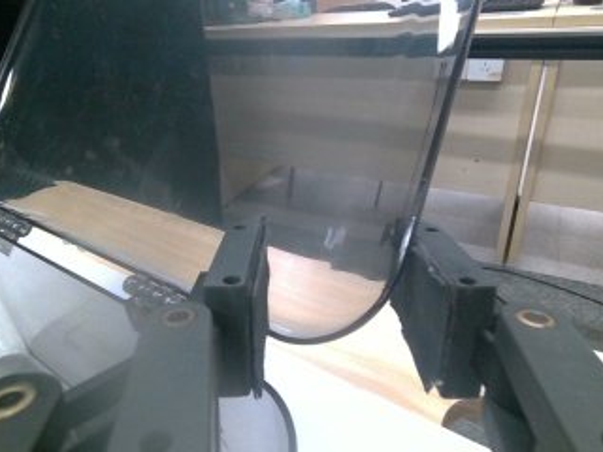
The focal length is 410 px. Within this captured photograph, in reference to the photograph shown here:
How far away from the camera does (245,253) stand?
8.4 centimetres

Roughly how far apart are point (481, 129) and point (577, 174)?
0.276 metres

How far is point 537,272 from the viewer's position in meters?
1.312

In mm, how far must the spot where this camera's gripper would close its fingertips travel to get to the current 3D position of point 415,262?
32

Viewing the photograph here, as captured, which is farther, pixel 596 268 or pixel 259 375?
pixel 596 268

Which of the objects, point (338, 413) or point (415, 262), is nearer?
point (415, 262)

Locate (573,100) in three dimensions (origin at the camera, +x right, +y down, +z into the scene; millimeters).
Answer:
(679, -313, 1024)

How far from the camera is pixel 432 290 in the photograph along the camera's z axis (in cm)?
7.8

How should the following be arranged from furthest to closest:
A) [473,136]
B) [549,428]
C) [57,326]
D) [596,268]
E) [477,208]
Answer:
[477,208], [596,268], [473,136], [57,326], [549,428]

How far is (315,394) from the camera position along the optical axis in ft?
0.650

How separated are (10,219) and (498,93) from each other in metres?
1.169

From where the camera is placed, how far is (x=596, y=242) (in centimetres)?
140.6

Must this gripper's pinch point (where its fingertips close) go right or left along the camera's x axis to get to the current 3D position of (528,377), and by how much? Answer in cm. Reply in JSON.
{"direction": "right", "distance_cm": 2.5}

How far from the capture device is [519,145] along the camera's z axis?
1.131 metres

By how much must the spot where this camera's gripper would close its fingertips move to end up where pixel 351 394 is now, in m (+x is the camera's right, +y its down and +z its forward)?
(0.017, 0.075, 0.084)

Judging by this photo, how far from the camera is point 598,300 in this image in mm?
1187

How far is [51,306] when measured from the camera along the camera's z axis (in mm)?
170

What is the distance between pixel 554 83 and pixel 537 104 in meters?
0.059

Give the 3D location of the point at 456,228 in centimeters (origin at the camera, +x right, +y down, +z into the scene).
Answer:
(58.2, 1.1, 154.2)

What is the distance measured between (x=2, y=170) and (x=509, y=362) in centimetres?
24.5

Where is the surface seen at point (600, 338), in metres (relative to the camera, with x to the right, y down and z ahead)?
(0.787, 0.296, 1.084)

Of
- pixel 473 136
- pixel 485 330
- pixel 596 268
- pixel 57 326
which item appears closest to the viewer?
pixel 485 330

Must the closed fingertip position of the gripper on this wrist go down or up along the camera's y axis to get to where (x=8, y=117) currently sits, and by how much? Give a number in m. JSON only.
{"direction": "up", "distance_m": 0.063}

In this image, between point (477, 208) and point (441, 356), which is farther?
point (477, 208)

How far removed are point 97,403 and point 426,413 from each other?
192mm

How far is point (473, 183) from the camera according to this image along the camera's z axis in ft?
4.080

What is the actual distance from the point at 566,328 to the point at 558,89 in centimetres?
119.1
